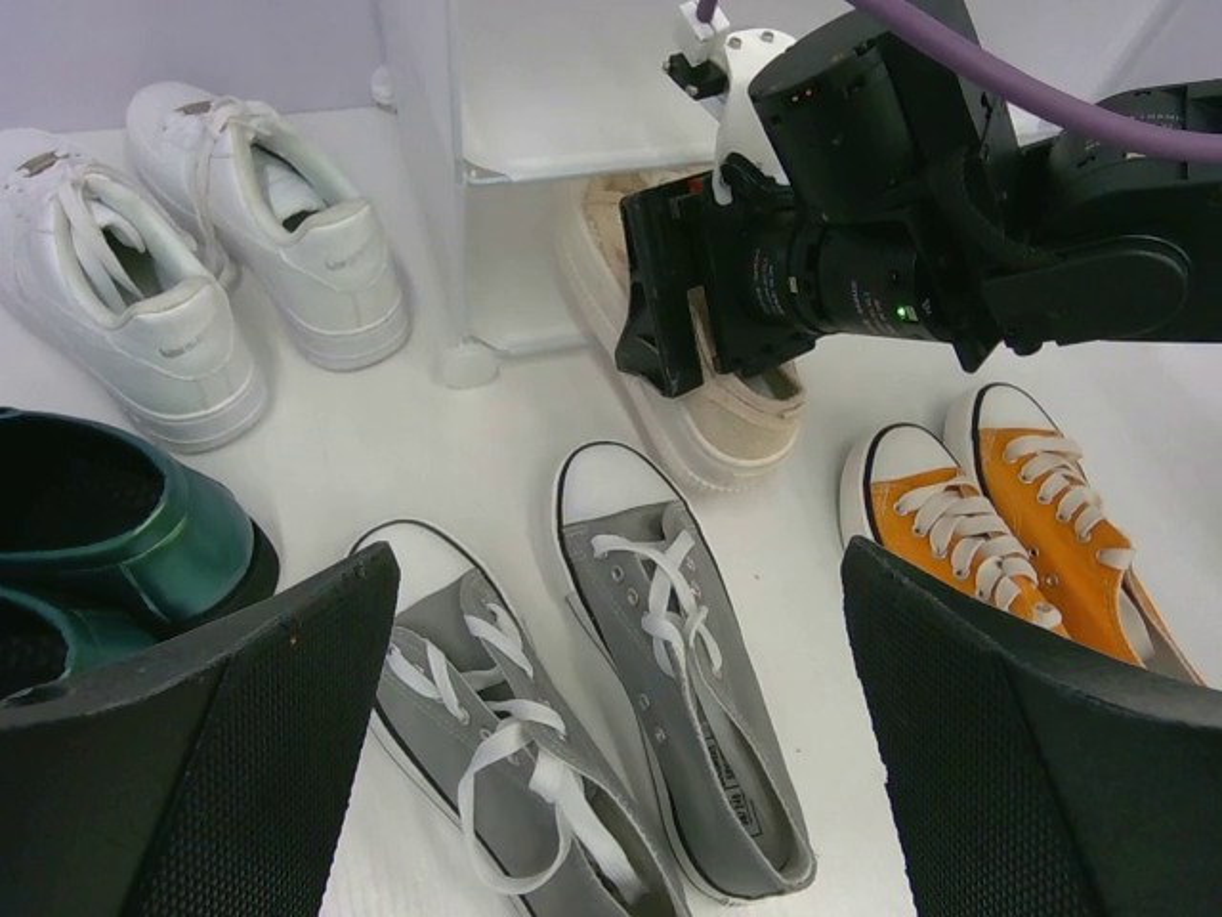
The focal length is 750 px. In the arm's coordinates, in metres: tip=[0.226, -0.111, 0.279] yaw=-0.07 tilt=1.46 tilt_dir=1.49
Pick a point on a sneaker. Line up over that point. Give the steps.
Sneaker: at (104, 277)
Spot straight below the gripper: (554, 760)
Offset right in the picture: about -0.256 m
Offset up in the picture: about 0.237 m
Picture right, in the arm's axes = (cos(yaw), sin(yaw)) = (cos(-0.07), sin(-0.07)) = (0.998, -0.070)
Picture up, in the arm's axes = (-sin(yaw), cos(yaw)) = (0.070, 0.998)
Move = offset right * picture right + offset up * picture up = -0.256 * (0.998, -0.070) + 0.237 * (0.070, 0.998) = (-0.239, 0.254) m
Goal = tip + move = (0.226, -0.111) + (-0.239, 0.254) = (-0.013, 0.143) m
Length of the move = sqrt((-0.239)^2 + 0.254^2) = 0.349 m
Already lined up (within 0.02 m)? 0.349 >= 0.02, so no
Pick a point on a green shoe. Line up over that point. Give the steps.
Green shoe: at (172, 539)
Spot straight below the gripper: (554, 760)
Offset right in the picture: about -0.172 m
Offset up in the picture: about 0.085 m
Picture right, in the arm's axes = (cos(yaw), sin(yaw)) = (cos(-0.07), sin(-0.07)) = (0.998, -0.070)
Picture up, in the arm's axes = (-sin(yaw), cos(yaw)) = (0.070, 0.998)
Move = offset right * picture right + offset up * picture up = -0.172 * (0.998, -0.070) + 0.085 * (0.070, 0.998) = (-0.166, 0.097) m
Goal = tip + move = (0.226, -0.111) + (-0.166, 0.097) = (0.060, -0.014) m
Length of the move = sqrt((-0.166)^2 + 0.097^2) = 0.192 m
Already lined up (within 0.02 m)? 0.192 >= 0.02, so no
